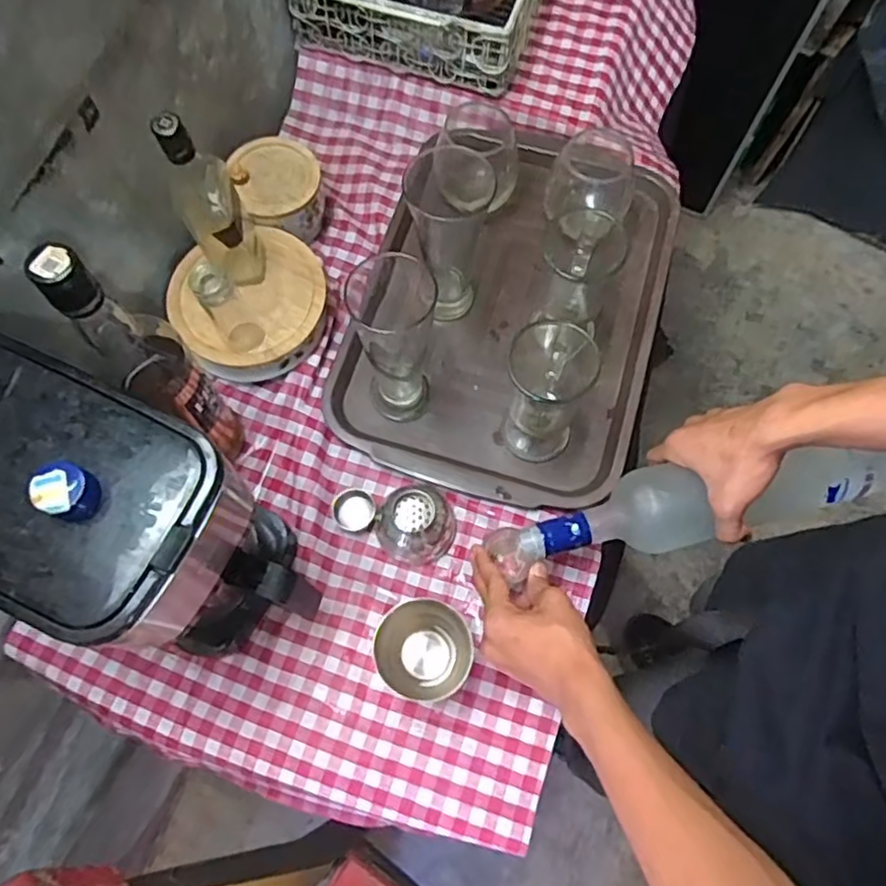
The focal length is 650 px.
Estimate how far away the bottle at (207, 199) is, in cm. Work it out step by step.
Edges: (167, 111), (245, 285)
Real span ≈ 16.3 cm
Apparent span = √((245 - 167)² + (285 - 111)²) = 191 px
Distance from the camera = focal length × real span / apparent span = 650 × 16.3 / 191 = 55.5 cm
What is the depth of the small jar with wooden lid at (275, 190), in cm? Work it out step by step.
Edges: (239, 147), (310, 244)
Real span ≈ 12.7 cm
Apparent span = √((310 - 239)² + (244 - 147)²) = 120 px
Distance from the camera = focal length × real span / apparent span = 650 × 12.7 / 120 = 68.8 cm
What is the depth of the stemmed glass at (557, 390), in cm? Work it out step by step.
Edges: (559, 320), (543, 461)
Real span ≈ 13.0 cm
Apparent span = √((559 - 543)² + (461 - 320)²) = 142 px
Distance from the camera = focal length × real span / apparent span = 650 × 13.0 / 142 = 59.5 cm
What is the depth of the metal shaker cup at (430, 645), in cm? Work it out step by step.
Edges: (425, 598), (425, 704)
Real span ≈ 8.6 cm
Apparent span = 704 - 598 = 106 px
Distance from the camera = focal length × real span / apparent span = 650 × 8.6 / 106 = 52.7 cm
